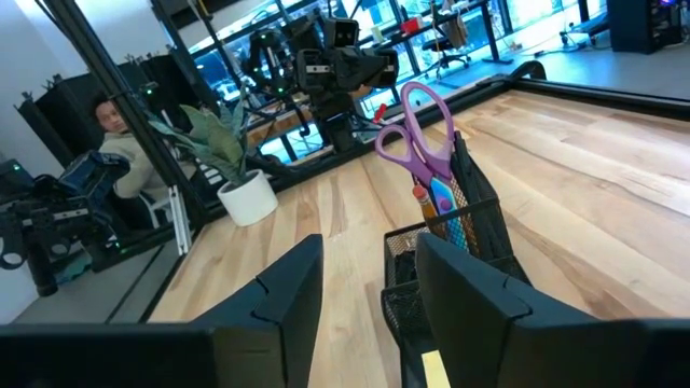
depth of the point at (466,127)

642 millimetres.

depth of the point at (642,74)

2284 millimetres.

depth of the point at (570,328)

48 millimetres.

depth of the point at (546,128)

507 millimetres.

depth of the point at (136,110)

699 millimetres.

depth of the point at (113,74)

673 millimetres.

